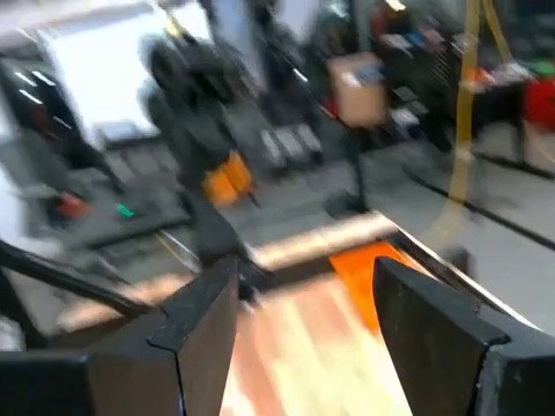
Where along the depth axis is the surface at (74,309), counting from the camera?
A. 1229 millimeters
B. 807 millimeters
B. 807 millimeters
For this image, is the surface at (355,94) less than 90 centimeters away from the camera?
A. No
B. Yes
A. No
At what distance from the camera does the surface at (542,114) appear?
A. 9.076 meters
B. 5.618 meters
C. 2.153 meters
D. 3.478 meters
D. 3.478 meters
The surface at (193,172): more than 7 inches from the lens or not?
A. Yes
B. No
A. Yes
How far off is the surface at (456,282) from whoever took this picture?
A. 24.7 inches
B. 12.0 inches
A. 24.7 inches
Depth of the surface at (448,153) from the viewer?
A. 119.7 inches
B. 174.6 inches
A. 119.7 inches
